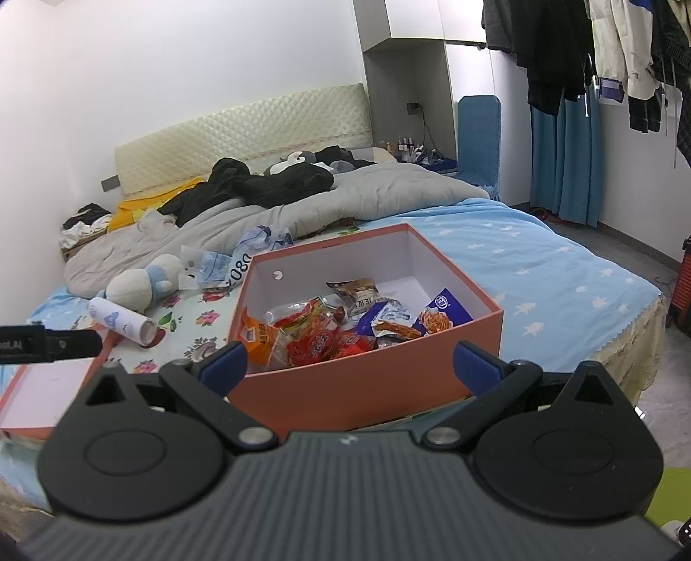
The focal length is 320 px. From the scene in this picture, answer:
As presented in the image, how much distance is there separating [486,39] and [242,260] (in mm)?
1431

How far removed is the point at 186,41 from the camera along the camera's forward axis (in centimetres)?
155.5

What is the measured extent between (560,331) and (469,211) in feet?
1.801

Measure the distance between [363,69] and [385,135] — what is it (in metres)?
0.510

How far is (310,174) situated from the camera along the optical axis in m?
1.105

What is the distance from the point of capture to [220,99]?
179.6cm

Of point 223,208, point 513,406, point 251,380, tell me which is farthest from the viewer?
point 223,208

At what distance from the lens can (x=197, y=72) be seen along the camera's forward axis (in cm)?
167.5

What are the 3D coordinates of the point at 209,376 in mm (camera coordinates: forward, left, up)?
(90, 45, -35)

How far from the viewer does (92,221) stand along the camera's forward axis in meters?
1.624

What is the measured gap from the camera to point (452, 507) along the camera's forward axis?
0.036 m

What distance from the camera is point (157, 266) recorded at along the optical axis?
680 millimetres

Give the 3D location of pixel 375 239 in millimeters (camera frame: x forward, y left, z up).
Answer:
(592, -43, 50)

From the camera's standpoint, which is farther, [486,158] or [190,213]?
[486,158]

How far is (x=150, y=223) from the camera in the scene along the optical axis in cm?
109.0

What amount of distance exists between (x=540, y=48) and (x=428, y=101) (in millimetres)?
1115

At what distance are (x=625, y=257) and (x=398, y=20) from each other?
1.980 m

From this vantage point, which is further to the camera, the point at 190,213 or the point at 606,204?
the point at 606,204

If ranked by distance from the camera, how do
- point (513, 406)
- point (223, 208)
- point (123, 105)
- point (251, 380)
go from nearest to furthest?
point (513, 406), point (251, 380), point (223, 208), point (123, 105)

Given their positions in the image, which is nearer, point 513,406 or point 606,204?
point 513,406

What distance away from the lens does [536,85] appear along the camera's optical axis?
104.7 centimetres

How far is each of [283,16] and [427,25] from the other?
38.73 inches

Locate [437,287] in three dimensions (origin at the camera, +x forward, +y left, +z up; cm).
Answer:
(49.6, -13.6, -3.3)
